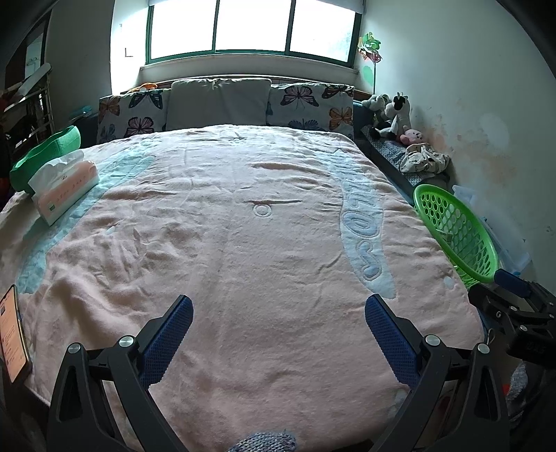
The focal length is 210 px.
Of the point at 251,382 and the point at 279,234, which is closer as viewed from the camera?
the point at 251,382

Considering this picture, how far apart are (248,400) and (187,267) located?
147 millimetres

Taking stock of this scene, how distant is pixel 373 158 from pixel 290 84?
0.72 meters

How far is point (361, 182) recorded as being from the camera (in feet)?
1.28

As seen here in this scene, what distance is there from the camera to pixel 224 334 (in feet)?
0.55

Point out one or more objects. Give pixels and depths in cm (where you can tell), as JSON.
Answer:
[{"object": "lit screen", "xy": [12, 335]}, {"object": "pale blue scrolled band", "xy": [363, 225]}, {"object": "green curved plastic tub", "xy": [45, 151]}, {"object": "plain grey cushion", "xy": [219, 102], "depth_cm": 97.6}]

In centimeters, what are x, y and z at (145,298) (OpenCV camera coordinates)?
(-13.3, 6.2, 18.0)

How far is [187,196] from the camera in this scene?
0.987 feet

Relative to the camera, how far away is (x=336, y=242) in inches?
10.45

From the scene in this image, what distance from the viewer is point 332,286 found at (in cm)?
21.6

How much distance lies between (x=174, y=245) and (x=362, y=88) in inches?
81.73

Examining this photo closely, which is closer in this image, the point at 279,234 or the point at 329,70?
the point at 279,234

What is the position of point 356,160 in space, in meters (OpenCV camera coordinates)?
(0.190, -0.184, 0.469)

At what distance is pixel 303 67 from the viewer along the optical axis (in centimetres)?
149.9

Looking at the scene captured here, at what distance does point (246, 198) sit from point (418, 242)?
27.5 cm

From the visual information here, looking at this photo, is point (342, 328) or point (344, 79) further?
point (344, 79)

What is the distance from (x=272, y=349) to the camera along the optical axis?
165 mm

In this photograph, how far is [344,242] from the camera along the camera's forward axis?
0.873 feet
